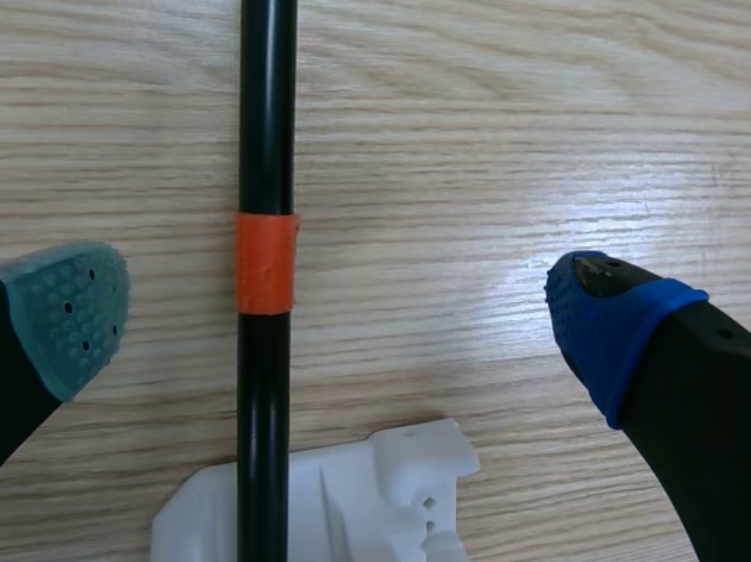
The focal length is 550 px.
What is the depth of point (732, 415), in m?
0.070
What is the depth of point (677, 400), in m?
0.081
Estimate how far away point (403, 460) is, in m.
0.153
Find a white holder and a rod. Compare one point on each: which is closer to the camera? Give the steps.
White holder: at (353, 512), depth: about 14.5 cm
Rod: at (269, 113), depth: about 12.3 cm
Compare the depths: 12.3 < 14.5
Closer to the camera: rod
